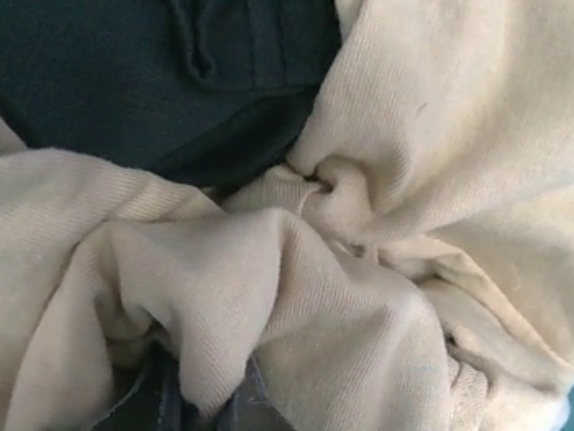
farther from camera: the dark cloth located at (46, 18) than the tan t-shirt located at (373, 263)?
no

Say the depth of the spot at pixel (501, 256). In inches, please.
6.3in

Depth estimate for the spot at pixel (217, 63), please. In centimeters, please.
12.5cm

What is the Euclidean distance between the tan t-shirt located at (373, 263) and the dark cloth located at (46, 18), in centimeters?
8.6cm

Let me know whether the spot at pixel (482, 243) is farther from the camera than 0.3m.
no

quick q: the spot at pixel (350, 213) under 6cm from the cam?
no

